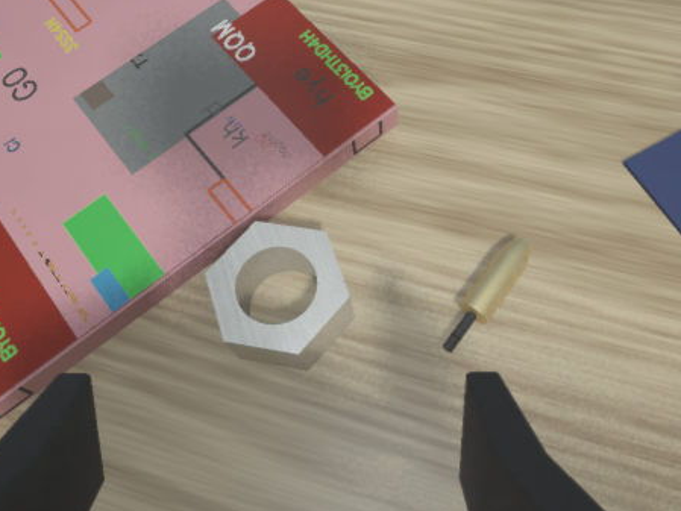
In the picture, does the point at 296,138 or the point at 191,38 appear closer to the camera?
the point at 296,138

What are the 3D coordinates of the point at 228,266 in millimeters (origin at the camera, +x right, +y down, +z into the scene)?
(-34, 3, 214)

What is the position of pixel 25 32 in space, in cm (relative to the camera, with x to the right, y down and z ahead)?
(-11.9, -8.4, 26.9)

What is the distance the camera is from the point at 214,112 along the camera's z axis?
247 mm

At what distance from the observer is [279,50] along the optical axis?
25.4cm

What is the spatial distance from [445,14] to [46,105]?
0.15 m

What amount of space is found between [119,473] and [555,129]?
0.18m

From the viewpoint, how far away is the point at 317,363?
22.0 centimetres

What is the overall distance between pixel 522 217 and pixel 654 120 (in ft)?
0.19

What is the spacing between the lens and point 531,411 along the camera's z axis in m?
0.21

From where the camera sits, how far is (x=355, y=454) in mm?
209

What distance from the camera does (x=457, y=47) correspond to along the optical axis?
261 millimetres

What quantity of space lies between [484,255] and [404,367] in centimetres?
4.5

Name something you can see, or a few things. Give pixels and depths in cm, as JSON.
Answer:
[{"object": "nut", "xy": [258, 266], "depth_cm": 22.2}, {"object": "plug", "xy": [490, 288], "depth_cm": 21.4}, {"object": "book", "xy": [64, 184], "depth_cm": 24.1}]

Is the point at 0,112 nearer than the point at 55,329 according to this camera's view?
No

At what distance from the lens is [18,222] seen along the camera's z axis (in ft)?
0.78

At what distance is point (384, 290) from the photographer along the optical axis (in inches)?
8.95
